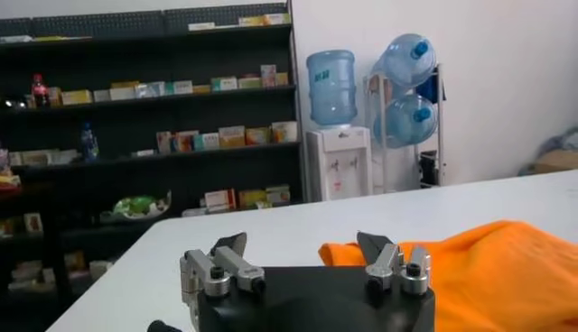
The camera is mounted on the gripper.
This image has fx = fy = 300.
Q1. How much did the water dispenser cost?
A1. I can't tell its price from the photo.

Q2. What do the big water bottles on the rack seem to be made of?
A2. They seem to be made of clear, bluish plastic.

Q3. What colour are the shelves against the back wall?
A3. Black or dark grey.

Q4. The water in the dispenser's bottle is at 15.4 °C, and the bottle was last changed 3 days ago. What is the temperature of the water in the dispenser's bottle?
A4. 15.4 °C.

Q5. I'd like to know which is nearer the camera: the point at (277, 205) or the orange cloth at (488, 270).
A5. The orange cloth at (488, 270).

